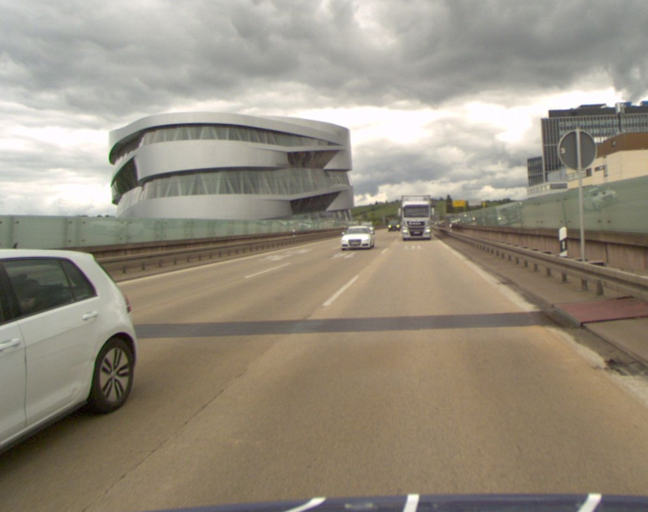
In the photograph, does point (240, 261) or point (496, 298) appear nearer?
point (496, 298)

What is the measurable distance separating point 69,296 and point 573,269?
7.49 metres

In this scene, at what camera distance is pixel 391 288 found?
13489mm

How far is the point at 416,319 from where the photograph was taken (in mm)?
9153

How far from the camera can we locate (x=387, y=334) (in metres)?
8.10

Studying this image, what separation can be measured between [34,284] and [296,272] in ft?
48.7

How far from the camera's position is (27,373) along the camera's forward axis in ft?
13.1

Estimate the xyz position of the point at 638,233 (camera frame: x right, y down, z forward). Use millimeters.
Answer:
(5724, -392, 8866)

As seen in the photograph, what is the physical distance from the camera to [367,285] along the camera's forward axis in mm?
14450

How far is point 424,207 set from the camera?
46.1 meters

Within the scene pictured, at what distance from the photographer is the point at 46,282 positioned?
4563mm

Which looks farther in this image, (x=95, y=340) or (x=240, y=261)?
(x=240, y=261)

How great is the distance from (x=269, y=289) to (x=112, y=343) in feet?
32.1

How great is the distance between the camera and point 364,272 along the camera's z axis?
18.1 meters

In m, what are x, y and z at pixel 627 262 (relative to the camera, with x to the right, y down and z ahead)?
(5.87, 0.15, 9.47)

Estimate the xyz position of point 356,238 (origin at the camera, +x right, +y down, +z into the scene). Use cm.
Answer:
(225, -104, 3199)

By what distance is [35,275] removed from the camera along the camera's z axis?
453 centimetres

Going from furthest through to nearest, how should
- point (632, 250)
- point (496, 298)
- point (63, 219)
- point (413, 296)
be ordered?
point (63, 219) → point (413, 296) → point (496, 298) → point (632, 250)

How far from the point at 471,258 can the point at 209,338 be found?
46.4 feet

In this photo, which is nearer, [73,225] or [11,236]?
[11,236]

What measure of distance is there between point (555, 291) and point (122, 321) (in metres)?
8.16

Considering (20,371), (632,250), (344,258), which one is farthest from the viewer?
(344,258)

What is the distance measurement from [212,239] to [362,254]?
8.29 metres
